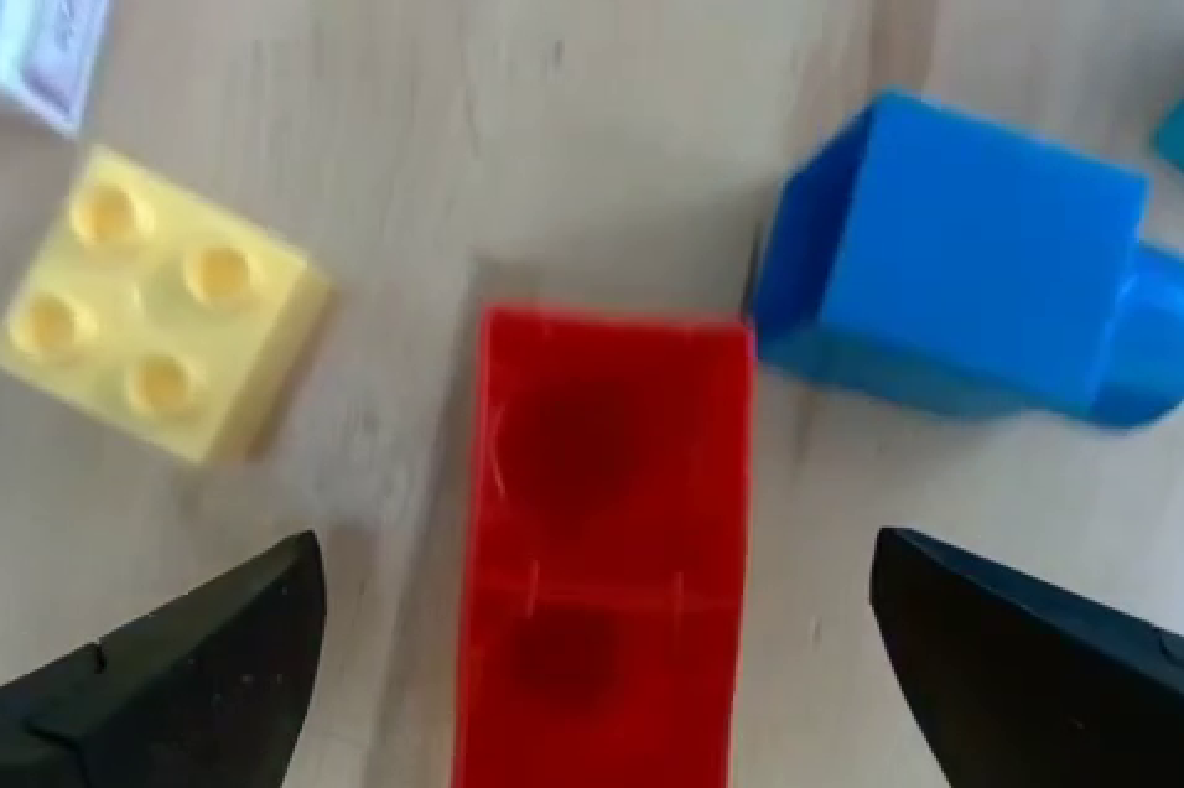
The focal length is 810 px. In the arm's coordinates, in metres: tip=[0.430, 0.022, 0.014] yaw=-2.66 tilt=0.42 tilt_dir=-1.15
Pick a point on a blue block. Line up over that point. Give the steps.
Blue block: at (984, 258)
Where the gripper would land: (619, 579)
Offset right in the image: about 0.044 m
Offset up in the image: about 0.041 m
Image right, in the arm's axes = (cos(yaw), sin(yaw)) = (cos(-2.66), sin(-2.66)) = (-0.886, -0.463)
Image up, in the arm's axes = (-sin(yaw), cos(yaw)) = (0.463, -0.886)
Move = offset right * image right + offset up * image up = 0.044 * (-0.886, -0.463) + 0.041 * (0.463, -0.886) = (-0.020, -0.057) m
New position = tip + move = (0.430, 0.022) + (-0.020, -0.057) = (0.410, -0.035) m
Distance to move = sqrt((-0.020)^2 + (-0.057)^2) = 0.060 m
Lined up before moving (within 0.02 m)? 0.060 >= 0.02, so no
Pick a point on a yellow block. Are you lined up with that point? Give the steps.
Yellow block: at (162, 306)
Where the gripper would land: (619, 579)
Offset right in the image: about -0.061 m
Offset up in the image: about 0.035 m
Image right, in the arm's axes = (cos(yaw), sin(yaw)) = (cos(-2.66), sin(-2.66)) = (-0.886, -0.463)
Image up, in the arm's axes = (-sin(yaw), cos(yaw)) = (0.463, -0.886)
Move = offset right * image right + offset up * image up = -0.061 * (-0.886, -0.463) + 0.035 * (0.463, -0.886) = (0.070, -0.003) m
New position = tip + move = (0.430, 0.022) + (0.070, -0.003) = (0.500, 0.019) m
Distance to move = sqrt(0.070^2 + (-0.003)^2) = 0.070 m
Lined up (within 0.02 m)? 0.070 >= 0.02, so no
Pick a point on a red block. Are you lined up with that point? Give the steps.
Red block: at (600, 583)
Where the gripper would land: (619, 579)
Offset right in the image: about -0.005 m
Offset up in the image: about 0.001 m
Image right, in the arm's axes = (cos(yaw), sin(yaw)) = (cos(-2.66), sin(-2.66)) = (-0.886, -0.463)
Image up, in the arm's axes = (-sin(yaw), cos(yaw)) = (0.463, -0.886)
Move = offset right * image right + offset up * image up = -0.005 * (-0.886, -0.463) + 0.001 * (0.463, -0.886) = (0.005, 0.001) m
New position = tip + move = (0.430, 0.022) + (0.005, 0.001) = (0.435, 0.023) m
Distance to move = sqrt(0.005^2 + 0.001^2) = 0.005 m
Lined up (within 0.02 m)? 0.005 < 0.02, so yes
